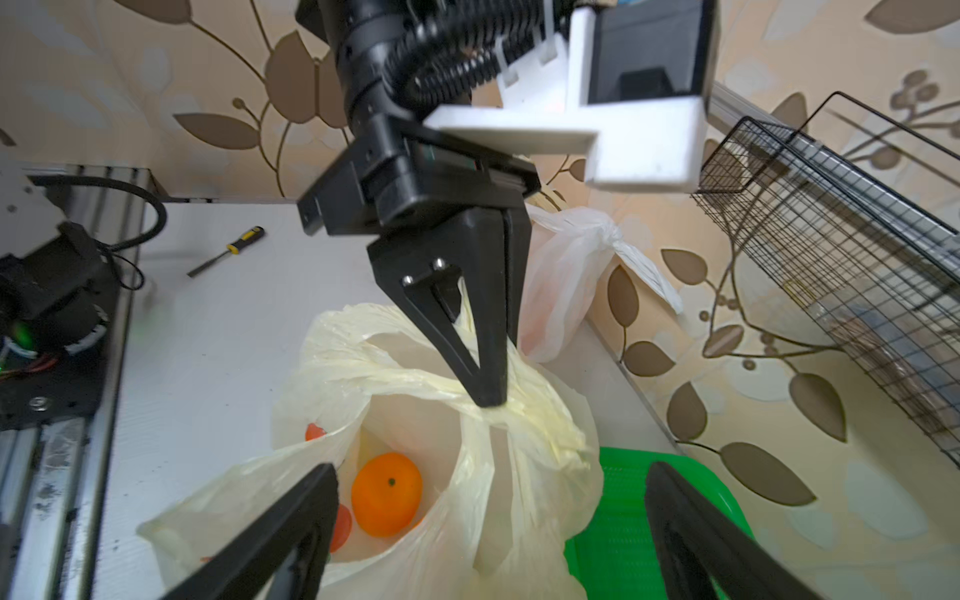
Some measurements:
Input: How far to the side of the end effector does the orange at pixel x=388, y=484 lie? Answer in millimetres. Tell me briefly.
Output: About 111 millimetres to the left.
Input: how far in front of the tool tip is the orange at pixel x=388, y=484, along the approach
Answer in millimetres. Tell me briefly.
Output: About 178 millimetres, forward only.
